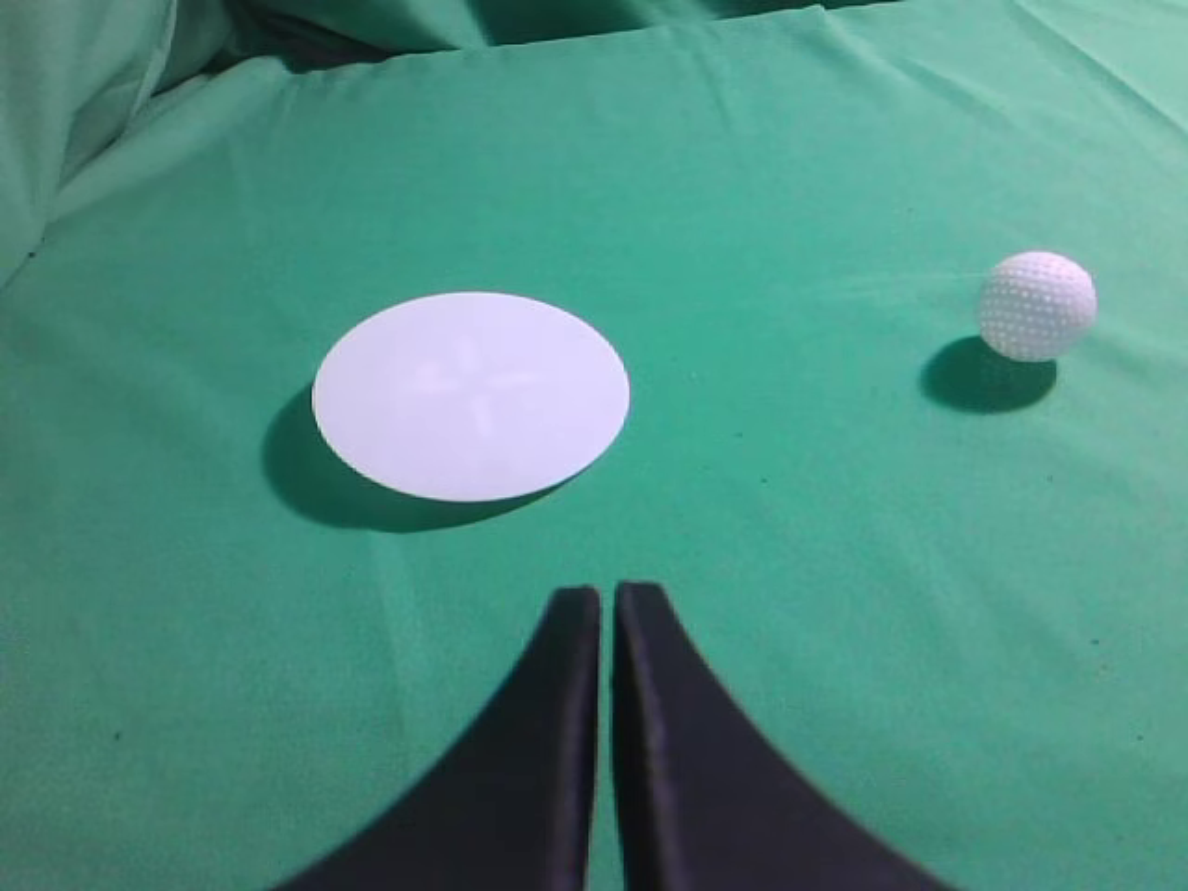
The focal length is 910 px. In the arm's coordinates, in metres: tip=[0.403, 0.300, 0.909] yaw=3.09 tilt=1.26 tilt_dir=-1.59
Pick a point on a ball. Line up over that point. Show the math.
Ball: pixel (1034, 303)
Spot straight below the gripper: below the picture
Offset right in the picture ≈ 0.142 m
Offset up in the picture ≈ 0.200 m
Picture right, in the arm's axes = (cos(yaw), sin(yaw)) = (cos(3.09), sin(3.09)) = (-0.999, 0.052)
Picture up, in the arm's axes = (-sin(yaw), cos(yaw)) = (-0.052, -0.999)
Move = offset right × picture right + offset up × picture up = 0.142 × (-0.999, 0.052) + 0.200 × (-0.052, -0.999) = (-0.152, -0.192) m
Goal = tip + move = (0.403, 0.300) + (-0.152, -0.192) = (0.251, 0.108) m
Distance to move = √((-0.152)² + (-0.192)²) = 0.245 m
Already lined up (within 0.02 m)? 0.245 ≥ 0.02, so no
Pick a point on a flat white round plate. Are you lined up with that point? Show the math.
Flat white round plate: pixel (470, 396)
Spot straight below the gripper: below the picture
Offset right in the picture ≈ -0.059 m
Offset up in the picture ≈ 0.197 m
Picture right, in the arm's axes = (cos(yaw), sin(yaw)) = (cos(3.09), sin(3.09)) = (-0.999, 0.052)
Picture up, in the arm's axes = (-sin(yaw), cos(yaw)) = (-0.052, -0.999)
Move = offset right × picture right + offset up × picture up = -0.059 × (-0.999, 0.052) + 0.197 × (-0.052, -0.999) = (0.049, -0.200) m
Goal = tip + move = (0.403, 0.300) + (0.049, -0.200) = (0.452, 0.100) m
Distance to move = √(0.049² + (-0.200)²) = 0.206 m
Lined up (within 0.02 m)? 0.206 ≥ 0.02, so no
